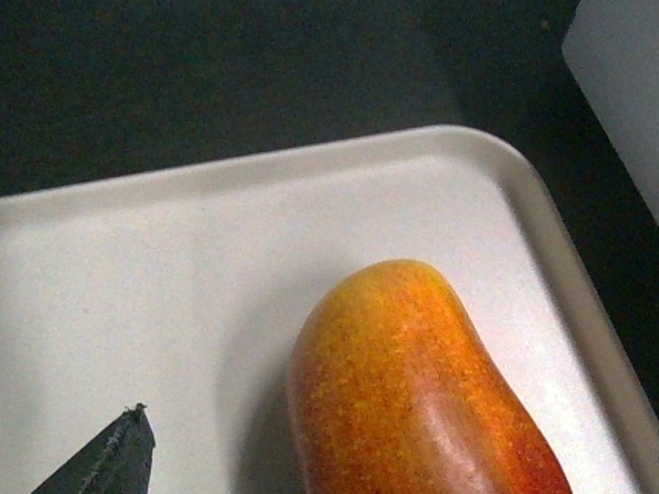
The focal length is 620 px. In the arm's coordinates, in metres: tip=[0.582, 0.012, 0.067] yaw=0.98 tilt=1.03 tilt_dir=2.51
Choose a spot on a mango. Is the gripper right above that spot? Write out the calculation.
Mango: pixel (434, 468)
Where the gripper would land: (385, 473)
Gap right in the image ≈ 0.009 m
Gap up in the image ≈ 0.000 m
Image right, in the arm's axes = (cos(yaw), sin(yaw)) = (cos(0.98), sin(0.98)) = (0.557, 0.830)
Image up, in the arm's axes = (-sin(yaw), cos(yaw)) = (-0.830, 0.557)
Move = gap right · image right + gap up · image up = 0.009 · (0.557, 0.830) + 0.000 · (-0.830, 0.557) = (0.005, 0.007) m
New position = tip + move = (0.582, 0.012) + (0.005, 0.007) = (0.587, 0.019) m
Length of the move = √(0.005² + 0.007²) = 0.009 m
Lined up (within 0.02 m)? 0.009 < 0.02, so yes
